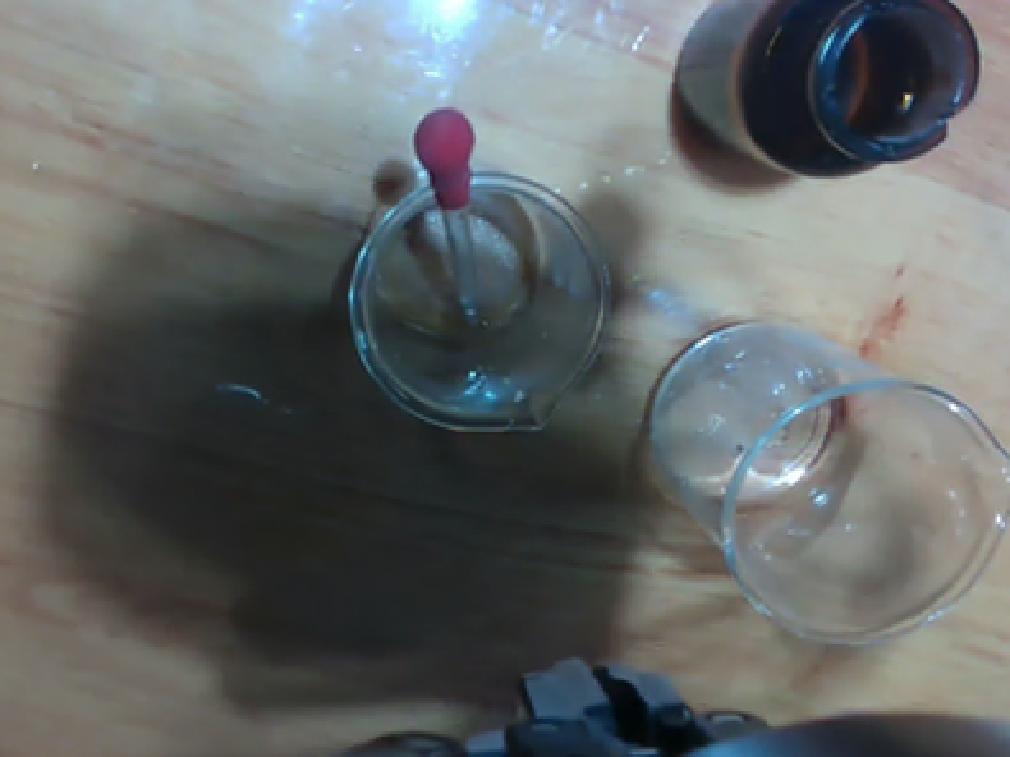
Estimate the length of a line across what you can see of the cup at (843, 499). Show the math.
True size ≈ 14.0 cm
Endpoints: (652, 404), (984, 570)
Apparent size = sqrt((984 - 652)^2 + (570 - 404)^2) = 371 px
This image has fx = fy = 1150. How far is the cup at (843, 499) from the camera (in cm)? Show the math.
Depth = focal length * true size / apparent size = 1150 * 14.0 / 371 = 43.4 cm
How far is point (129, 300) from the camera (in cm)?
40.0
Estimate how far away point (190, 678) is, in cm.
44.0
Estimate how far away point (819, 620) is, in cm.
37.5
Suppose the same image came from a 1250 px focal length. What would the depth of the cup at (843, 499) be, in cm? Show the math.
Depth = focal length * true size / apparent size = 1250 * 14.0 / 371 = 47.2 cm
